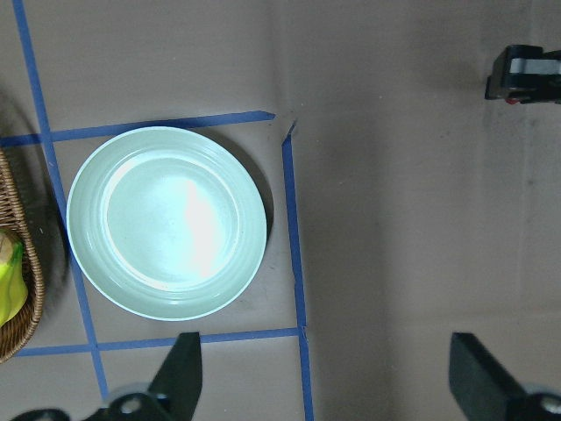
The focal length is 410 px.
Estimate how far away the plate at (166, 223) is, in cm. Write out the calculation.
Real size ≈ 19.5 cm
Opposite edges: (67, 223), (266, 223)
Apparent size = 266 - 67 = 199 px
Depth = focal length * real size / apparent size = 410 * 19.5 / 199 = 40.2 cm
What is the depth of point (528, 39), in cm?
38.0
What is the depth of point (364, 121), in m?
0.401
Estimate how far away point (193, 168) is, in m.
0.406
